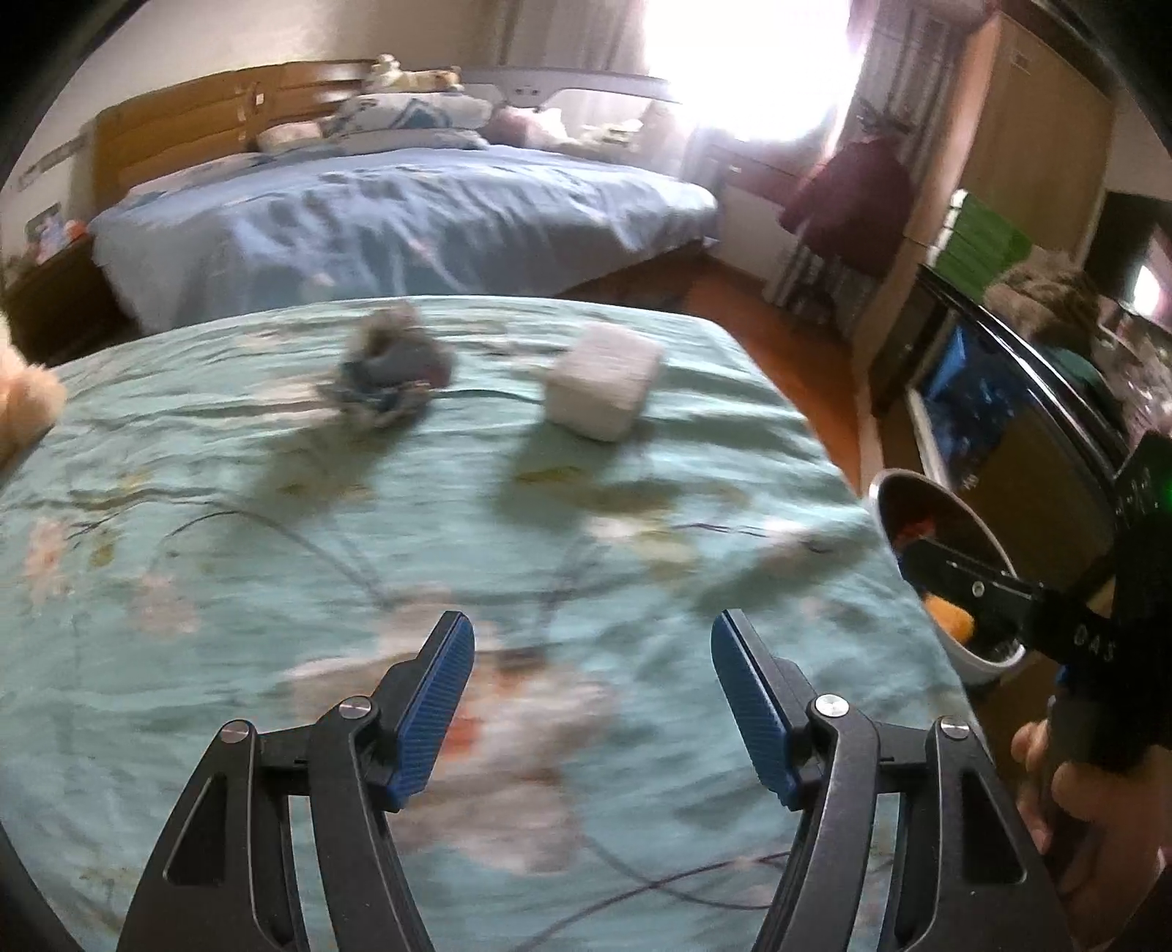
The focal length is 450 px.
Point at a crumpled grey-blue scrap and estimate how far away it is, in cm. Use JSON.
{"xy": [389, 370], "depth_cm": 20.3}
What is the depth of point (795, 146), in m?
1.665
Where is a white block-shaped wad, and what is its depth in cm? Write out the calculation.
Location: (603, 390)
Opposite edges: (556, 359), (645, 401)
Size in pixels = √((645 - 556)² + (401 - 359)²) = 98 px
Actual size ≈ 5.3 cm
Depth = focal length × actual size / size in pixels = 450 × 5.3 / 98 = 24.3 cm
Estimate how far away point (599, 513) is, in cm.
20.6
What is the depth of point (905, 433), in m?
0.940
